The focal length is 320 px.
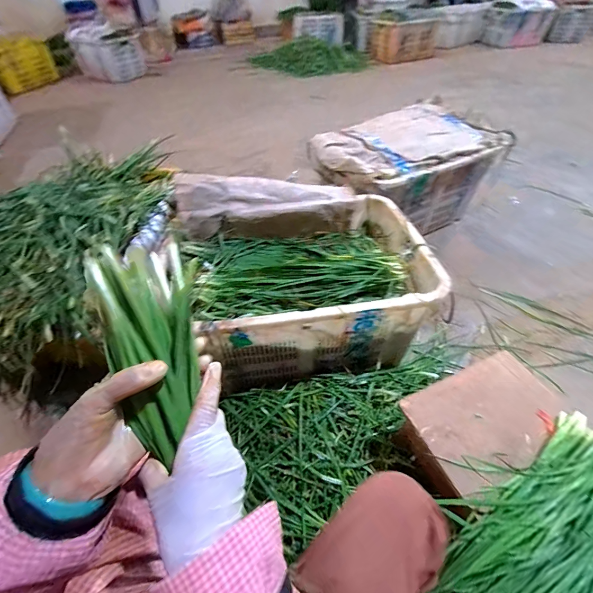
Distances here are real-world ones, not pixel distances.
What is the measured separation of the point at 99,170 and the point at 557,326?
1.68m

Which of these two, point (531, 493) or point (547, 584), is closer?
point (547, 584)

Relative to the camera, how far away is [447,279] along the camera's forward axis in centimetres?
72.7

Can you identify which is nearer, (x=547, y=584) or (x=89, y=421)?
(x=89, y=421)

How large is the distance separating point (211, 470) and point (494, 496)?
492 millimetres

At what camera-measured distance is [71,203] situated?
860 millimetres

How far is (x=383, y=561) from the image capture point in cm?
34.6

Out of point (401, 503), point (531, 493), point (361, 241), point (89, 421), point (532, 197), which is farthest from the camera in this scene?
point (532, 197)

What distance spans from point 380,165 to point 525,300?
28.06 inches

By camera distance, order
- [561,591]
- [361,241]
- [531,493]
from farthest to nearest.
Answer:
[361,241] > [531,493] > [561,591]

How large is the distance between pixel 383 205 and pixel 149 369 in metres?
0.93

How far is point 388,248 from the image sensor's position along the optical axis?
0.95 meters

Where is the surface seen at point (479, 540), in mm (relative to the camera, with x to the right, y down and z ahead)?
(267, 356, 460)

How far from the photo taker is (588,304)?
115.6cm

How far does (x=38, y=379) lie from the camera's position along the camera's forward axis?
0.73 metres

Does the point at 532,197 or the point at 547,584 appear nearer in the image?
the point at 547,584

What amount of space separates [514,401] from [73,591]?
29.68 inches

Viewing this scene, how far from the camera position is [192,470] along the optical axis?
0.769 feet

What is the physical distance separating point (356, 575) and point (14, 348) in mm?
761

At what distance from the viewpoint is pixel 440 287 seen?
69.6cm

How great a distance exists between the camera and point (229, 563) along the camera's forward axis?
0.21 metres

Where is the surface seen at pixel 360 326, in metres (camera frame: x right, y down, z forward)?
(0.146, 0.070, 0.720)

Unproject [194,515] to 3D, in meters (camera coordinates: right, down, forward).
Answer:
(-0.071, 0.152, 0.219)
